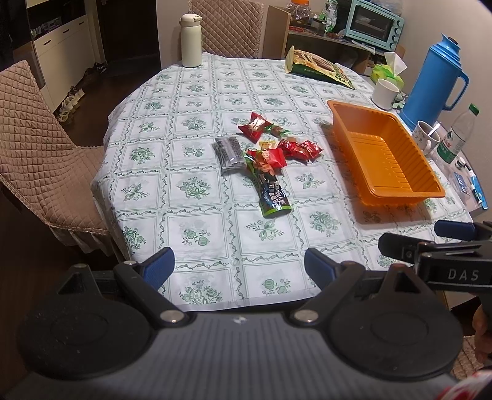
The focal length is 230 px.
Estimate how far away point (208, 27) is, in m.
1.049
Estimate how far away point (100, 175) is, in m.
0.386
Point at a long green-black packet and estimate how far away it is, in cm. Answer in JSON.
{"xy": [272, 194], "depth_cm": 35.2}
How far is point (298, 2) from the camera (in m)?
0.997
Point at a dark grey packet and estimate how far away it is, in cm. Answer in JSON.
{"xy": [229, 152], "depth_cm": 39.0}
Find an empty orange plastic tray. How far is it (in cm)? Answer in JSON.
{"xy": [430, 192], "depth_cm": 31.6}
